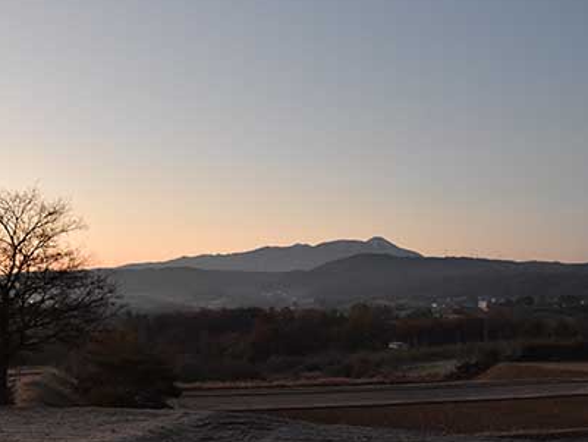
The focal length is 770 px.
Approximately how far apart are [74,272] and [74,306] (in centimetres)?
151

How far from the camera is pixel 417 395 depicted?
40.7m

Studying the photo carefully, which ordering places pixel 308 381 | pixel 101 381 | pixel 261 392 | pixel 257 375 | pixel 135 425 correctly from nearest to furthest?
pixel 135 425 → pixel 101 381 → pixel 261 392 → pixel 308 381 → pixel 257 375

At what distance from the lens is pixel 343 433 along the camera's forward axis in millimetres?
21084

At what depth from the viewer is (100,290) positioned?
3043cm

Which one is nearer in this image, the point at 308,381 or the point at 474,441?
the point at 474,441

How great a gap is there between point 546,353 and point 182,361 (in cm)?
3224

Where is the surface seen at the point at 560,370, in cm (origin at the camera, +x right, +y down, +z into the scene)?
(2056, 1154, 5764)

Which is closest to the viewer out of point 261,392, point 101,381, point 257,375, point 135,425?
point 135,425

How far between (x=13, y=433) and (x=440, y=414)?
18.2 meters

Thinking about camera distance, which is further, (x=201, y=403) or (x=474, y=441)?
(x=201, y=403)

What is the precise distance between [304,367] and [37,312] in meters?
46.9

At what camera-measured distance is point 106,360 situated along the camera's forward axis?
32.8m

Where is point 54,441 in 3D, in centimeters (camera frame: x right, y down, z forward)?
(-536, 495, 1738)

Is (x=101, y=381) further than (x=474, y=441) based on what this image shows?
Yes

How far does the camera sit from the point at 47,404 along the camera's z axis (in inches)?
1159

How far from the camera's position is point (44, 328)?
29724 millimetres

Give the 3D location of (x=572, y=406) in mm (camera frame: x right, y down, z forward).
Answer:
(13003, 8635, 34842)

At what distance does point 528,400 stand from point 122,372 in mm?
19698

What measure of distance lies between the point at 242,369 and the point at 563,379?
2771 centimetres

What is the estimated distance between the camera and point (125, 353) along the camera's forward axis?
110 ft

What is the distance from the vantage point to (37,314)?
29091 mm

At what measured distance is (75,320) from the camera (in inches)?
1172
